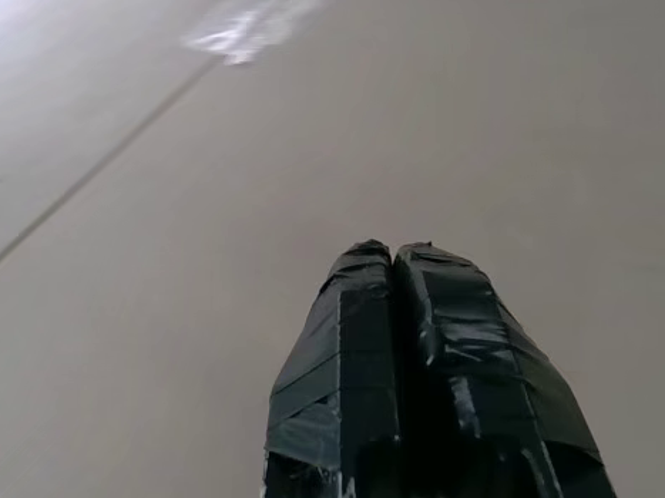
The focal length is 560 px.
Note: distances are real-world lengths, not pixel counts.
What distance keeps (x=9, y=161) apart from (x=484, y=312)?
0.355 meters

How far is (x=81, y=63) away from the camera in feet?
1.313

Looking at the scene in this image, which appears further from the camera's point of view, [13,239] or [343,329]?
[13,239]

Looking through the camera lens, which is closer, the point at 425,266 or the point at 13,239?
the point at 425,266

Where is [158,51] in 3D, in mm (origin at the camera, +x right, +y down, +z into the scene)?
(-119, -135, 377)

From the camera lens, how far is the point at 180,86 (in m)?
0.342

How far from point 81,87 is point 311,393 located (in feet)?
1.236

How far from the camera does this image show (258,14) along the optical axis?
0.371 metres

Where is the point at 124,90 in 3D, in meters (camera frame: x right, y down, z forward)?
(-0.134, -0.102, 0.357)

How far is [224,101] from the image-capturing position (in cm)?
31.7

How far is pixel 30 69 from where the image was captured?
1.372 feet

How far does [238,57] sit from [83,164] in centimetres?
11.2

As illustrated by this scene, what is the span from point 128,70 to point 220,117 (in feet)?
0.359

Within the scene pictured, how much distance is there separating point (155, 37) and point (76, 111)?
0.081 m

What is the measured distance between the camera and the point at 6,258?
286mm

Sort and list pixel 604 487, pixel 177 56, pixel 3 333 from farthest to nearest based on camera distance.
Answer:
1. pixel 177 56
2. pixel 3 333
3. pixel 604 487

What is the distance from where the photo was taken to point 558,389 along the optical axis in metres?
0.064

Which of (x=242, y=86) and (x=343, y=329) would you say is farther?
(x=242, y=86)

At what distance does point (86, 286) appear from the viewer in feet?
0.840

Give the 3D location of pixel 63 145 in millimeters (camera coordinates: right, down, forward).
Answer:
(-163, -62, 336)

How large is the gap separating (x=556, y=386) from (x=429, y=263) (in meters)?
0.023

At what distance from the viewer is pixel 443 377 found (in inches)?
2.50

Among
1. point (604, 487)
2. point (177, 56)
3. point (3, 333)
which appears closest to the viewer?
point (604, 487)
